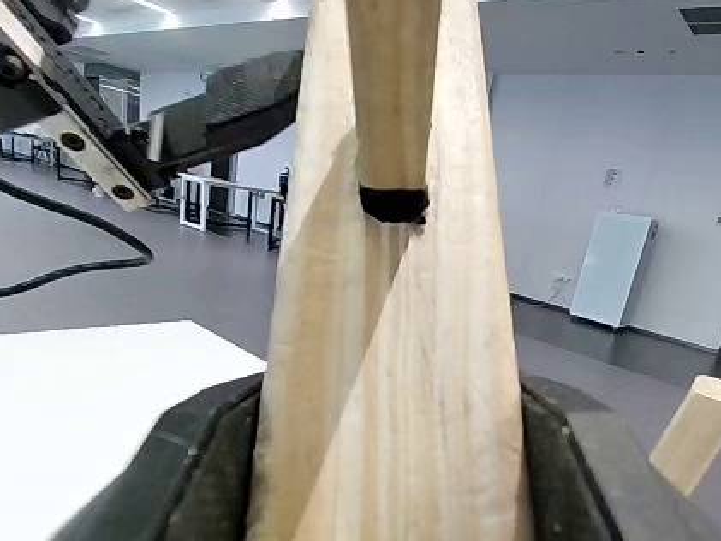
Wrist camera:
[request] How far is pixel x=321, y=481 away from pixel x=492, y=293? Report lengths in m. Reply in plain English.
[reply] It's about 0.044 meters.
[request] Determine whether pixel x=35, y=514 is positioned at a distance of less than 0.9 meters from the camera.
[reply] yes
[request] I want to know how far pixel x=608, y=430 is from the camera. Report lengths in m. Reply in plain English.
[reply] It's 0.068 meters away.
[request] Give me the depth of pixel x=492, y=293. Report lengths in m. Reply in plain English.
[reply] Close to 0.091 meters.
